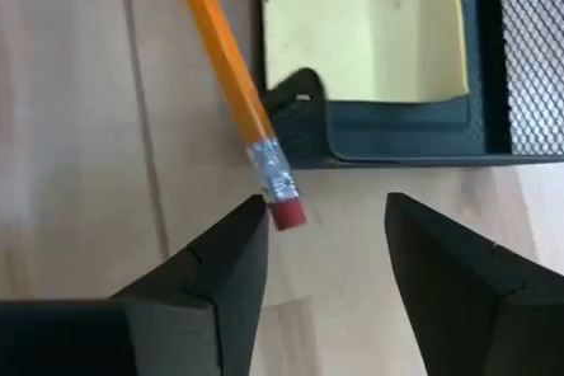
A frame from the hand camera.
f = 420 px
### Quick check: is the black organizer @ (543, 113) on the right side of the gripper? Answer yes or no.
yes

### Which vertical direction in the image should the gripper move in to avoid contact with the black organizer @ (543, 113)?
down

